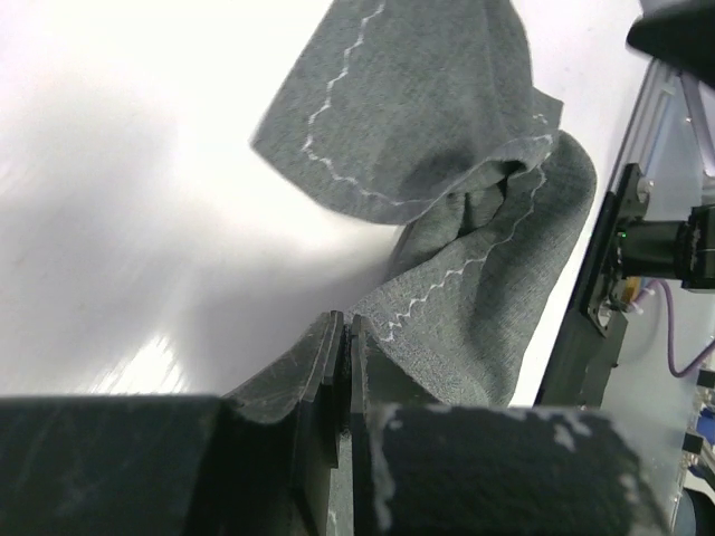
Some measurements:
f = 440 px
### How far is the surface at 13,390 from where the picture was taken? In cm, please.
15.2

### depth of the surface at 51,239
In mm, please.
155

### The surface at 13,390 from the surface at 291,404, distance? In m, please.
0.137

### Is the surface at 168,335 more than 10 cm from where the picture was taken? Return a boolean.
True

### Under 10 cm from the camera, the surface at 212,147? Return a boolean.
False

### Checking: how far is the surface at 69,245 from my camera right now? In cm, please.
15.9

